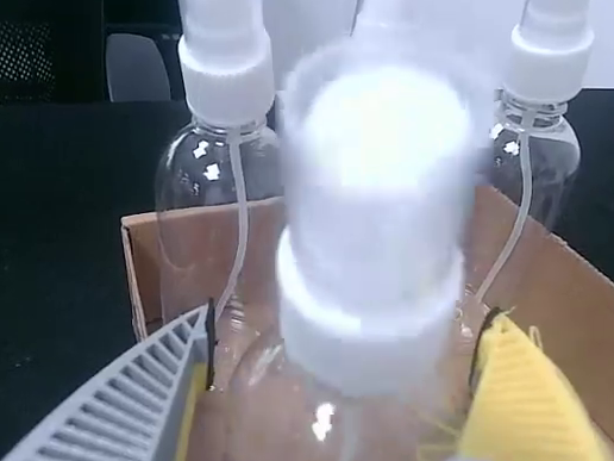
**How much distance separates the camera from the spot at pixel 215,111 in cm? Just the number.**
13.6

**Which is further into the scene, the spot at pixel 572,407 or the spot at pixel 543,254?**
spot at pixel 543,254

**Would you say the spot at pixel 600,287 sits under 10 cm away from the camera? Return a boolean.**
false

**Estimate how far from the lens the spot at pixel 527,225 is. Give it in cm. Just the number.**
18.8

